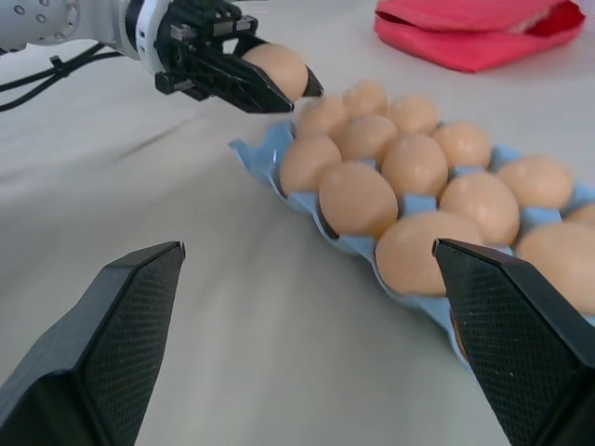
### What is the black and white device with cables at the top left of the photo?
a robot arm with a gripper

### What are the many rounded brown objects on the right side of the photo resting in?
a light blue tray

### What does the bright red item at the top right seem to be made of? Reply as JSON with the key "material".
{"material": "fabric"}

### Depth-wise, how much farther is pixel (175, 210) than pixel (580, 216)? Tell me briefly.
Approximately 0.061 m.

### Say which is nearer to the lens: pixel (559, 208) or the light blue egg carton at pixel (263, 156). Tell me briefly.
Pixel (559, 208) is closest.

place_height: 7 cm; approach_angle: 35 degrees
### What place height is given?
7 cm

